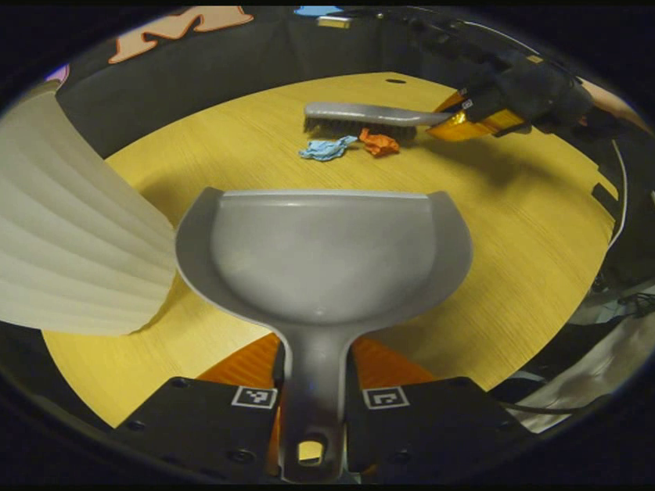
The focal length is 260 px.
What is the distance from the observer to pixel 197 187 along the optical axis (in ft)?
0.982

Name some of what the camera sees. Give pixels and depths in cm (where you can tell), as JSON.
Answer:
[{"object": "orange scrap", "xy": [379, 143]}, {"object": "broom", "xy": [358, 116]}, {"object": "blue scrap", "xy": [325, 148], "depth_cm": 30.2}, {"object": "white ribbed bin", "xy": [53, 230]}, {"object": "dustpan", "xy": [323, 257], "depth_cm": 17.7}, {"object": "table", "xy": [523, 222]}]

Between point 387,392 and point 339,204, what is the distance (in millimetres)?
161

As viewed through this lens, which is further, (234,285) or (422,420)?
(234,285)

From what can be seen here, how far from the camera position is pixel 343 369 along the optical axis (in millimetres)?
94

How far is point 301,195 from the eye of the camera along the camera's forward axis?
7.81 inches

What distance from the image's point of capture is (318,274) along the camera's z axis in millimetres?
170

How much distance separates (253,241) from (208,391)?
0.133 m

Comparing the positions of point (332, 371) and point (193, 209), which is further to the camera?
point (193, 209)

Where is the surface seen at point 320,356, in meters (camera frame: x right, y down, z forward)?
(-0.003, 0.059, 0.106)

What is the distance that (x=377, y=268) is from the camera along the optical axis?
172 mm

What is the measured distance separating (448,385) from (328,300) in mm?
102

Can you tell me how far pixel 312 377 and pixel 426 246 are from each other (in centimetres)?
13.4

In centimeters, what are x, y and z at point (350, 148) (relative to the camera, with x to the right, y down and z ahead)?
(3.2, -15.3, 31.7)

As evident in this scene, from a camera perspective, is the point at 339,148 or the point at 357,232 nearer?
the point at 357,232

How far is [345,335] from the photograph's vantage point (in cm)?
11.5

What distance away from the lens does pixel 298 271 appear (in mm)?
171

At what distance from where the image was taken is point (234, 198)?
0.200 metres
